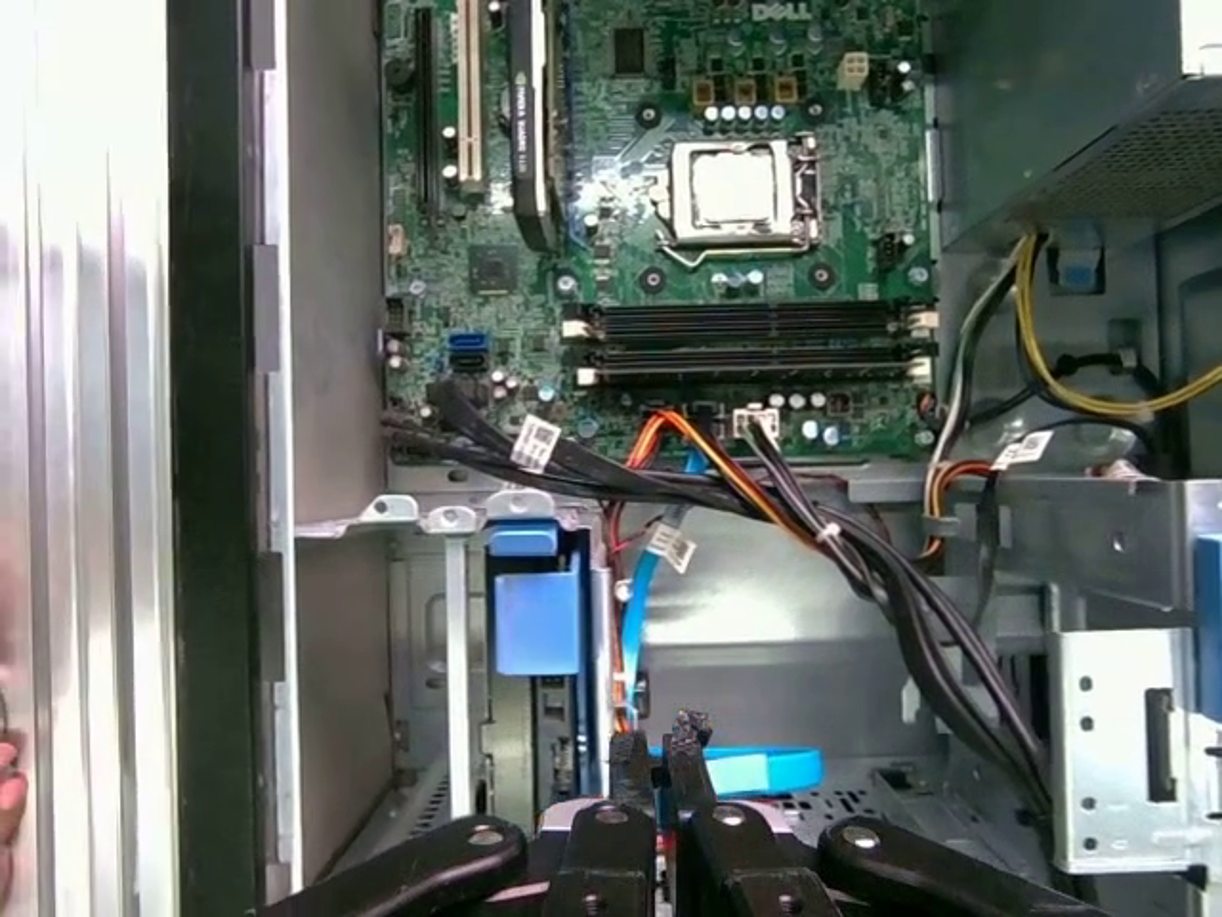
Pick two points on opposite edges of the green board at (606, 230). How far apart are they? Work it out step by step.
Physical span ≈ 24.1 cm
Endpoints: (388, 230), (928, 230)
Span in the image = 928 - 388 = 540 px
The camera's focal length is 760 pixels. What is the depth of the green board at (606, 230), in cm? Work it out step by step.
Distance = focal length · physical span / span in the image = 760 · 24.1 / 540 = 33.9 cm
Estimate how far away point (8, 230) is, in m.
0.356
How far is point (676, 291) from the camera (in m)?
0.336
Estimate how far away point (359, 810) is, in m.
0.282
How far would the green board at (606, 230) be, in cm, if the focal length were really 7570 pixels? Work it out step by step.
Distance = focal length · physical span / span in the image = 7570 · 24.1 / 540 = 337.8 cm
